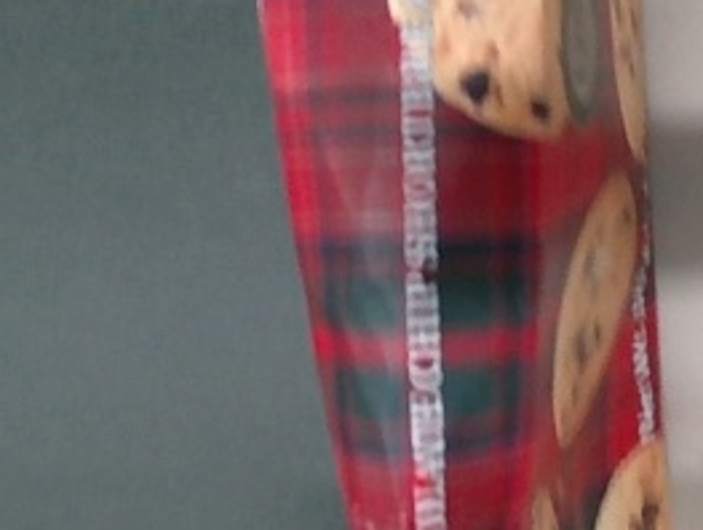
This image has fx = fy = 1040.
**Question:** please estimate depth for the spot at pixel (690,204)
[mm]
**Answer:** Maybe 198 mm.

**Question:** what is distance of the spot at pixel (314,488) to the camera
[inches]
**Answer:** That's 9.7 in.

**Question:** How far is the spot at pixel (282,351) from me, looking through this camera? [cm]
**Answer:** 24.4 cm or so.

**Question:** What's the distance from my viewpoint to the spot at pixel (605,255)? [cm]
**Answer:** 15.5 cm, roughly.

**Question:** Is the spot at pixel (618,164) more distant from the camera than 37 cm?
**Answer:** No.

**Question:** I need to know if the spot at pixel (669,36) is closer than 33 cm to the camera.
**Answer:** Yes.

